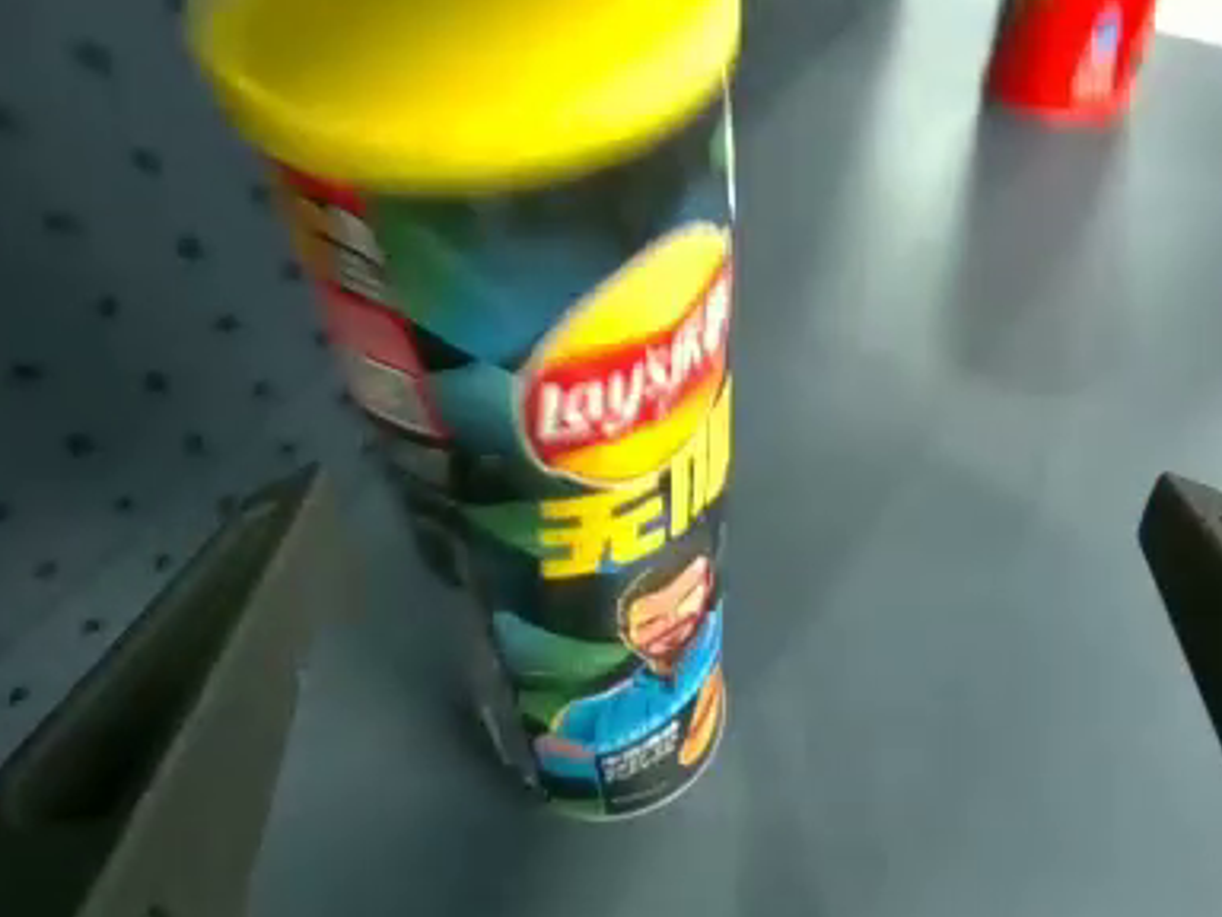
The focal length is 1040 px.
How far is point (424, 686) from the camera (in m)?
0.315
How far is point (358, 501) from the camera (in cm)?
36.0
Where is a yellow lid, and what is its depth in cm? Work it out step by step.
Position in the image: (421, 74)
Edge pixels: (211, 78), (720, 78)
Size in the image = 720 - 211 = 509 px
Physical size: about 6.3 cm
Distance = focal length * physical size / size in the image = 1040 * 6.3 / 509 = 12.9 cm
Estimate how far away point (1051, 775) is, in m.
0.283
